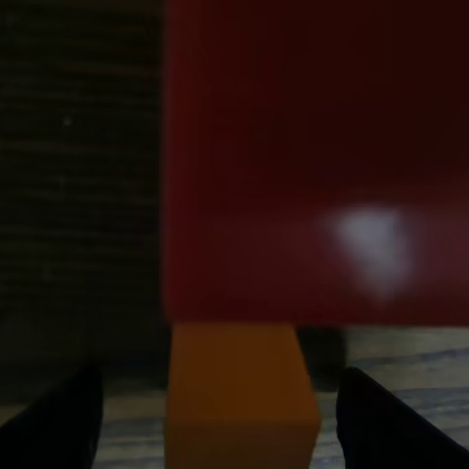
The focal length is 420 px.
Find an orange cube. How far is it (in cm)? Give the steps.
Pixel: (240, 399)
Edge pixels: (168, 395), (314, 395)
Apparent size = 314 − 168 = 146 px
Real size ≈ 2.4 cm
Distance from the camera = focal length × real size ÷ apparent size = 420 × 2.4 ÷ 146 = 6.9 cm
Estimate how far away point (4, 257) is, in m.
0.081
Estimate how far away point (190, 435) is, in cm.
6.6
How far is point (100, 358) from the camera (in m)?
0.093
